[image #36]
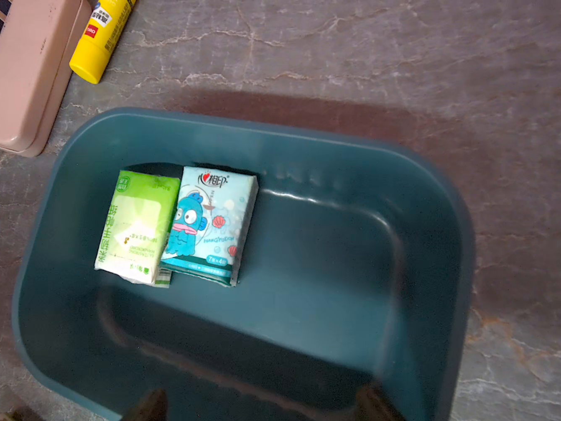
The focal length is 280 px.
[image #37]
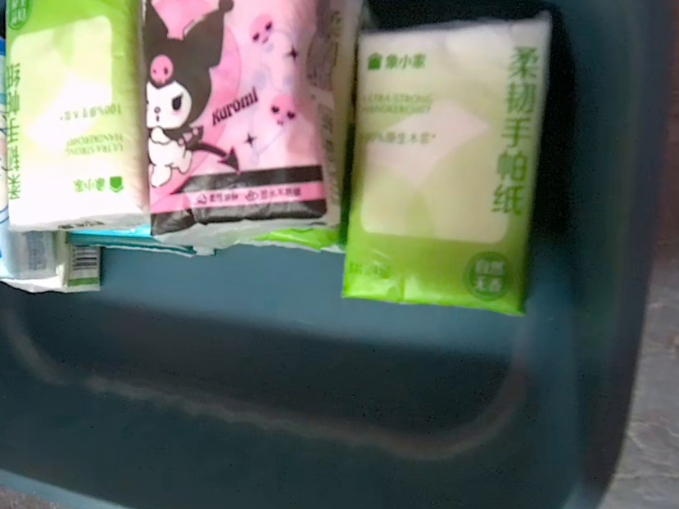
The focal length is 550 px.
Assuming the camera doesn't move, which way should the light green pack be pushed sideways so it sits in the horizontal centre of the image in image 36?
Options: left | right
right
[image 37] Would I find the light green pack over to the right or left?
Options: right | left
right
